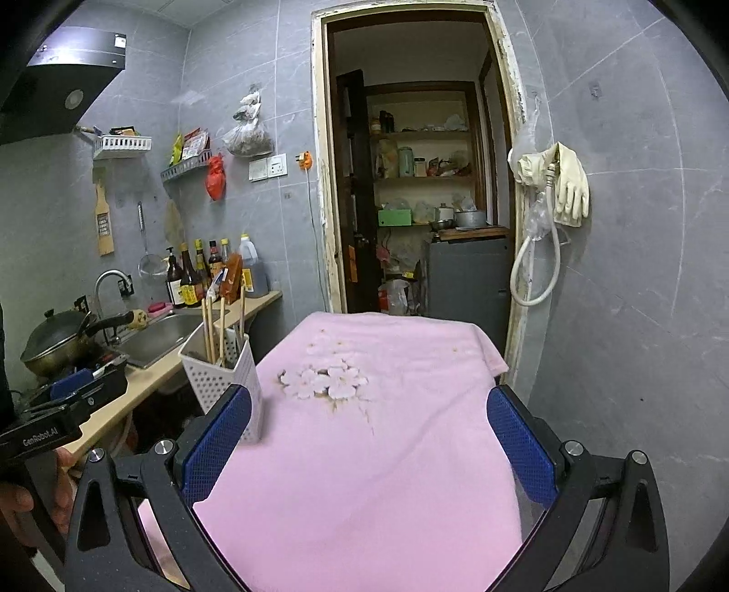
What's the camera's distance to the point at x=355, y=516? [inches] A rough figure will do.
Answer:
10 inches.
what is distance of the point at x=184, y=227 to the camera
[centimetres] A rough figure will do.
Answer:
111 centimetres.
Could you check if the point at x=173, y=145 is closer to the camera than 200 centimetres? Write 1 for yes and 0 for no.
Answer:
1
